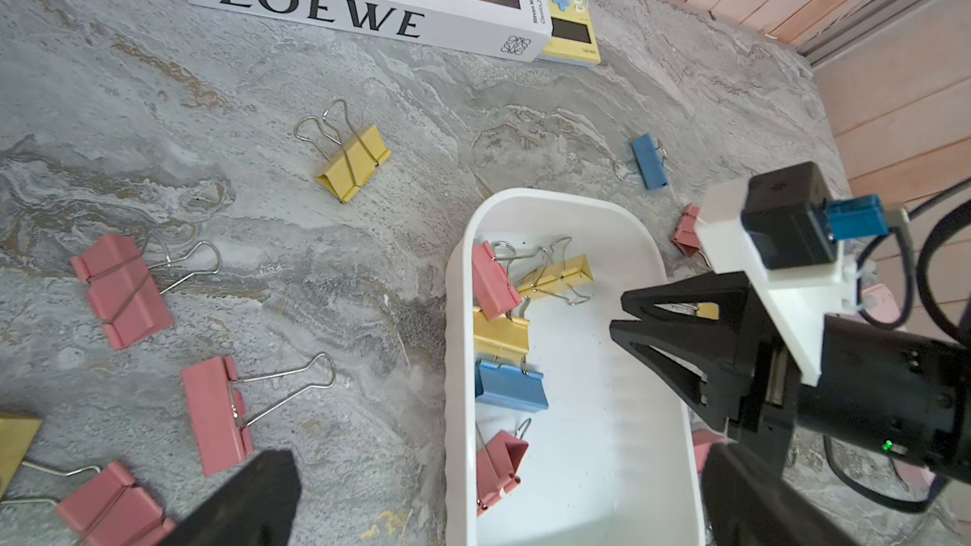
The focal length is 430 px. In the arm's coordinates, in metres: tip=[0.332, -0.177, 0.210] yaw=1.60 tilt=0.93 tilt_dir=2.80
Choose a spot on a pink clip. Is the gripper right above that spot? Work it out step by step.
Pink clip: at (495, 294)
Spot straight below the gripper: (354, 422)
Offset right in the image ≈ 0.079 m
Offset up in the image ≈ 0.075 m
Image right, in the arm's axes = (cos(yaw), sin(yaw)) = (cos(1.60), sin(1.60)) = (-0.029, 1.000)
Image up, in the arm's axes = (-sin(yaw), cos(yaw)) = (-1.000, -0.029)
Move = offset right × image right + offset up × image up = 0.079 × (-0.029, 1.000) + 0.075 × (-1.000, -0.029) = (-0.077, 0.077) m
Goal = tip + move = (0.332, -0.177) + (-0.077, 0.077) = (0.255, -0.100) m
Distance to move = √((-0.077)² + 0.077²) = 0.109 m
Lined up (within 0.02 m)? 0.109 ≥ 0.02, so no
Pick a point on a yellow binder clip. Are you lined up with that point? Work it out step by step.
Yellow binder clip: at (358, 160)
Spot straight below the gripper: (354, 422)
Offset right in the image ≈ -0.019 m
Offset up in the image ≈ 0.153 m
Image right, in the arm's axes = (cos(yaw), sin(yaw)) = (cos(1.60), sin(1.60)) = (-0.029, 1.000)
Image up, in the arm's axes = (-sin(yaw), cos(yaw)) = (-1.000, -0.029)
Move = offset right × image right + offset up × image up = -0.019 × (-0.029, 1.000) + 0.153 × (-1.000, -0.029) = (-0.152, -0.023) m
Goal = tip + move = (0.332, -0.177) + (-0.152, -0.023) = (0.180, -0.200) m
Distance to move = √((-0.152)² + (-0.023)²) = 0.154 m
Lined up (within 0.02 m)? 0.154 ≥ 0.02, so no
